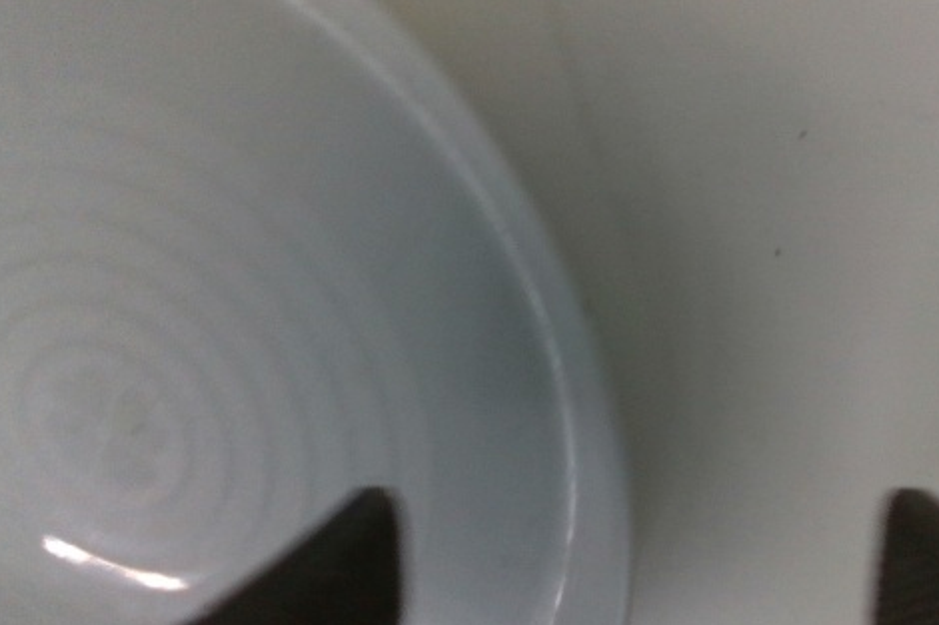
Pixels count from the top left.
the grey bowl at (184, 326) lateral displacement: Left: 0.072 metres
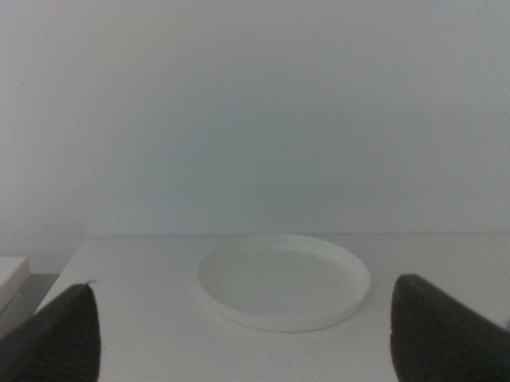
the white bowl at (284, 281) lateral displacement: Right: 0.058 metres
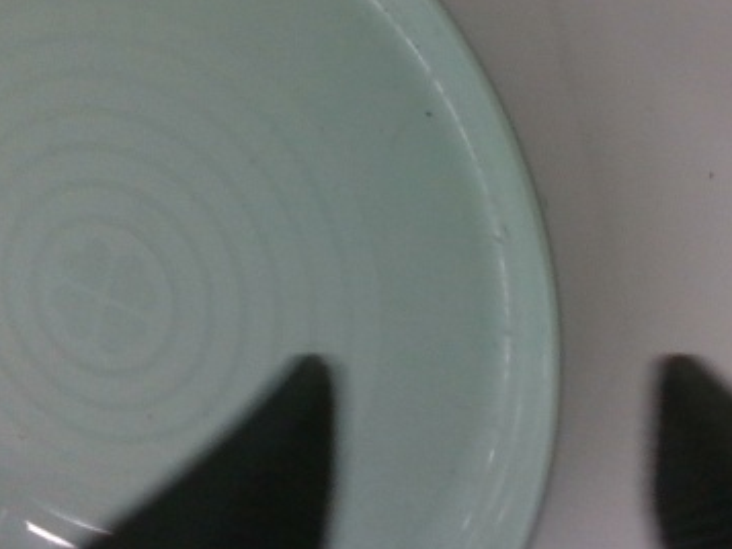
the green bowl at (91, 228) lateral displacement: Left: 0.076 metres
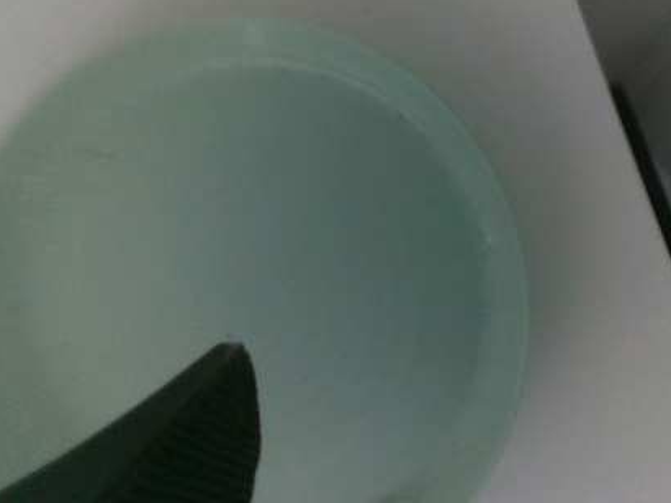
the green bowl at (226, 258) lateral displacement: Left: 0.079 metres
